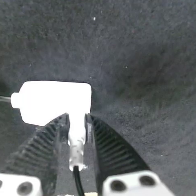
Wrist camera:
| the point at (157, 112) depth value (cm) | 14.6 |
| more remote of the point at (169, 84) and the point at (187, 127) | point at (187, 127) |
| the angled white plug at pixel (55, 102) camera distance (cm) | 12.8 |
| the point at (168, 133) camera range (cm) | 16.2 |
| the point at (102, 32) z distance from camera (cm) | 10.6 |
| the point at (20, 26) vs the point at (158, 151) closest | point at (20, 26) |
